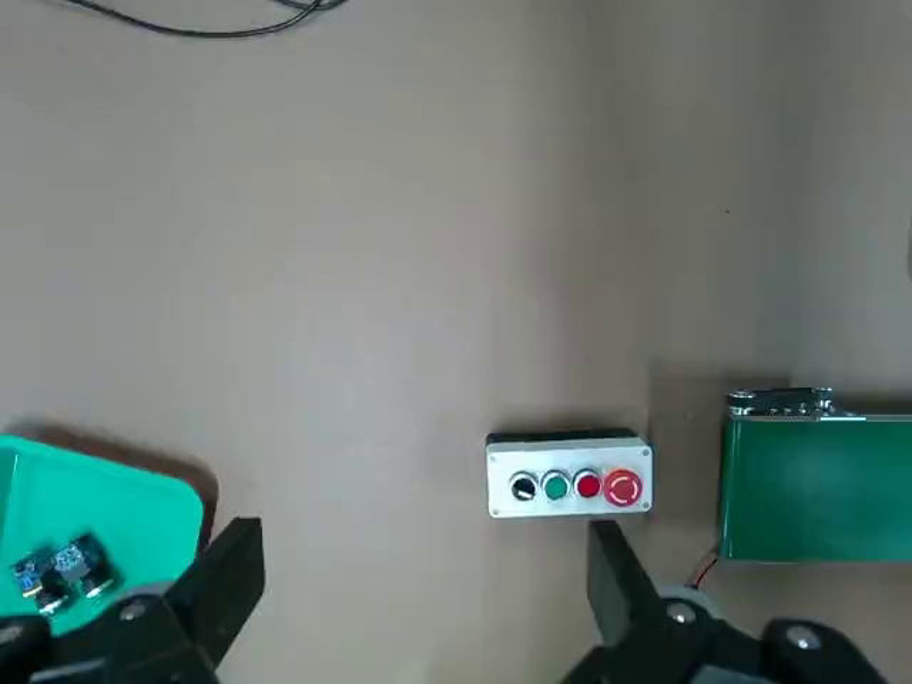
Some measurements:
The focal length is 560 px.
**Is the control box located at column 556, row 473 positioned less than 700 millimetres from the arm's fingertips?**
Yes.

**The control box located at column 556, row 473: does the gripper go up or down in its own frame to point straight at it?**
Down.

